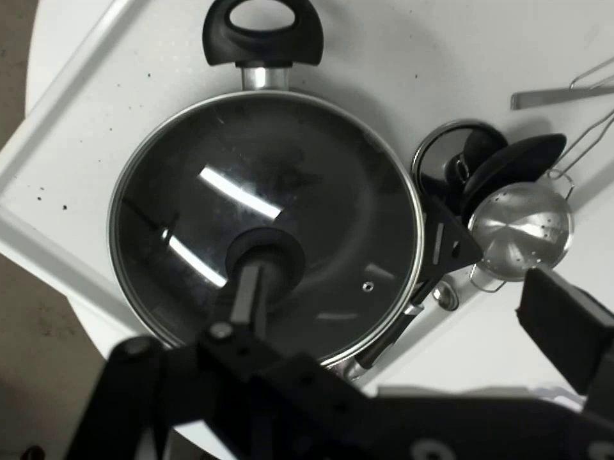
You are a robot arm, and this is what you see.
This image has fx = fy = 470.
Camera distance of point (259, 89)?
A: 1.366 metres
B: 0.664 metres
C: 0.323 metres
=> C
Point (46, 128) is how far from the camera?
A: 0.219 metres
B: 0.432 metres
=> B
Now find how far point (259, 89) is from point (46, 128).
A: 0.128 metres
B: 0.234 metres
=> B
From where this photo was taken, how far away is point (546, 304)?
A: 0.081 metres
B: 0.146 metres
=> B
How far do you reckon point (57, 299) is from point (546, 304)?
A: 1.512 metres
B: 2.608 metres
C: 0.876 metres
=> A
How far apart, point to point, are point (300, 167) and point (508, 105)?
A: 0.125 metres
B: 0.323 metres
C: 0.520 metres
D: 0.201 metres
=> D
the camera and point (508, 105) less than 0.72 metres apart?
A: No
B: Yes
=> B
